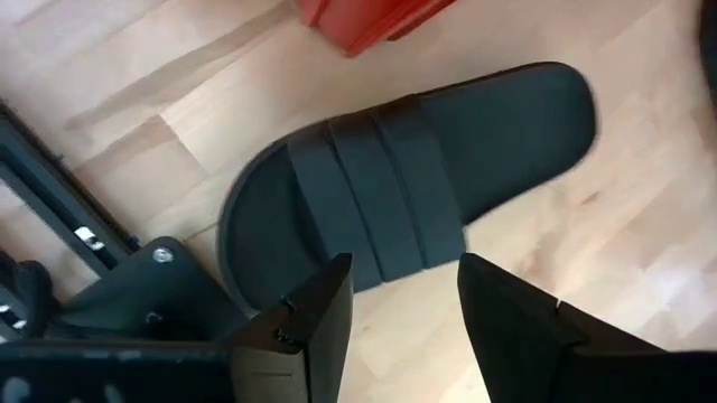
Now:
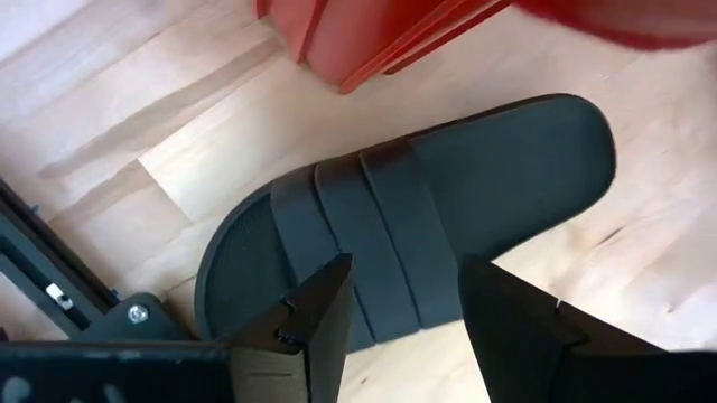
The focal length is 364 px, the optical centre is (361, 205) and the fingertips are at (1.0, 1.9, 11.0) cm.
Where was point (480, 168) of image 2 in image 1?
[478, 127]
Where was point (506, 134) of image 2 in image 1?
[502, 96]
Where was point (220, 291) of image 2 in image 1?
[242, 238]
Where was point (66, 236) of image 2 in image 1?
[90, 184]
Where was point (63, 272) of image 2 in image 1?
[92, 216]
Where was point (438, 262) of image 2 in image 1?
[442, 206]
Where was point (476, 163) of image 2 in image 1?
[475, 123]
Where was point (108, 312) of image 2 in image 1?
[133, 255]
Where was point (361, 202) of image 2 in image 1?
[374, 151]
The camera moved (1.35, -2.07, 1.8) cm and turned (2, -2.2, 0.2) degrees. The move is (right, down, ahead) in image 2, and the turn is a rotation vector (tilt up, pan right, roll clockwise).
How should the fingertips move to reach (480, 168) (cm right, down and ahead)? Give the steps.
In image 1: (478, 127)
Lens distortion: small
Without the rotation = (478, 127) rotated by (-2, 2.2, -0.2) degrees = (492, 139)
Disparity in y = 139 - 168 = -29 px
Pixels from centre = 139 - 205 = -66 px
Depth = (focal length × move down - pixels from centre × move ahead) / disparity = (364 × (-2.07) - (-66) × 1.8) / (-29) = (-753.48 - (-118.8)) / (-29) = -634.68 / (-29) = 21.9 cm
Right of the camera = (x - centre x) × depth / focal length = (480 - 361) × 21.9 / 364 = 7.2 cm
Down from the camera = (y - centre y) × depth / focal length = (168 - 205) × 21.9 / 364 = -2.2 cm
From the fingertips = (right, down, depth) - fingertips = (7.2, -2.2, 21.9) - (1.0, 1.9, 11.0) = (6.2, -4.1, 10.9) cm
Between the fingers? no
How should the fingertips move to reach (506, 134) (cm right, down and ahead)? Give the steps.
In image 1: (502, 96)
Lens distortion: small
Without the rotation = (502, 96) rotated by (-2, 2.2, -0.2) degrees = (516, 108)
Disparity in y = 108 - 134 = -26 px
Pixels from centre = 108 - 205 = -97 px
Depth = (focal length × move down - pixels from centre × move ahead) / disparity = (364 × (-2.07) - (-97) × 1.8) / (-26) = (-753.48 - (-174.6)) / (-26) = -578.88 / (-26) = 22.3 cm
Right of the camera = (x - centre x) × depth / focal length = (506 - 361) × 22.3 / 364 = 8.9 cm
Down from the camera = (y - centre y) × depth / focal length = (134 - 205) × 22.3 / 364 = -4.3 cm
From the fingertips = (right, down, depth) - fingertips = (8.9, -4.3, 22.3) - (1.0, 1.9, 11.0) = (7.9, -6.2, 11.3) cm
Between the fingers? no
